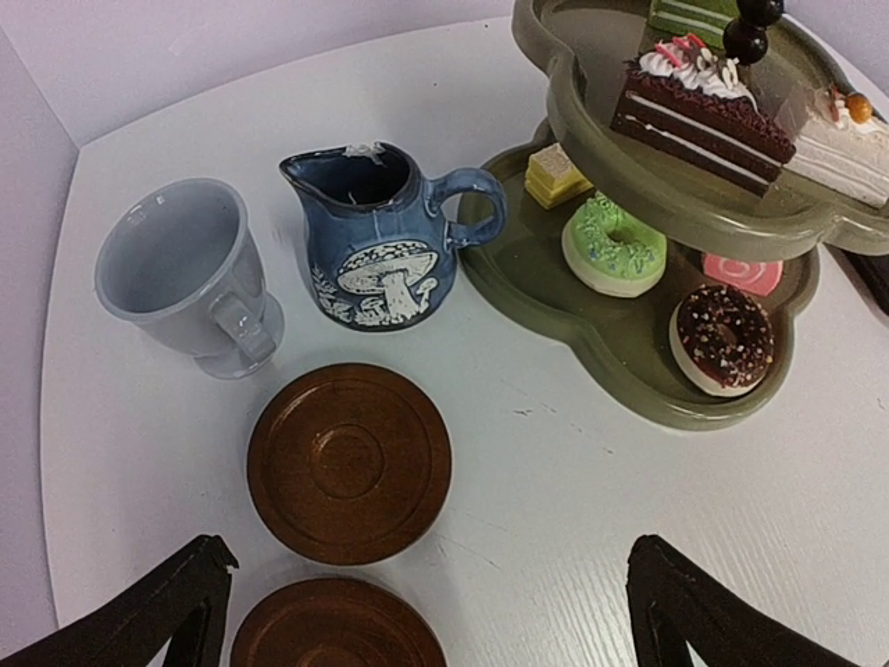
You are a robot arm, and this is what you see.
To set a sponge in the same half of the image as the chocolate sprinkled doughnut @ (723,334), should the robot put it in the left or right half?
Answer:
Right
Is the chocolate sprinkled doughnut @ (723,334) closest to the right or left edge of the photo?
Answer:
Right
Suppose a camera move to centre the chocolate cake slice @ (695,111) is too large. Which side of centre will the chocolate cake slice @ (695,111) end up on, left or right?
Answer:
Left
